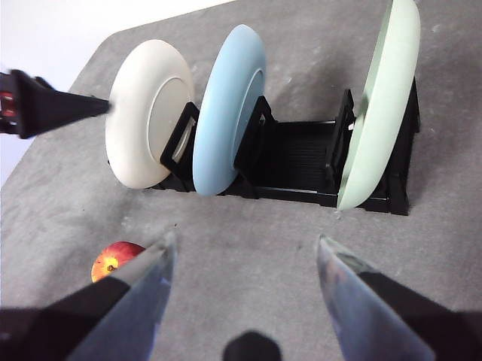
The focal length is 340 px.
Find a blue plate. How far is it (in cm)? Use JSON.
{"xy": [235, 86], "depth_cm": 31.3}
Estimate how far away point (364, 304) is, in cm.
9.3
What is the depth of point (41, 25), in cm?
98.7
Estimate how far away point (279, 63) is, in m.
0.568
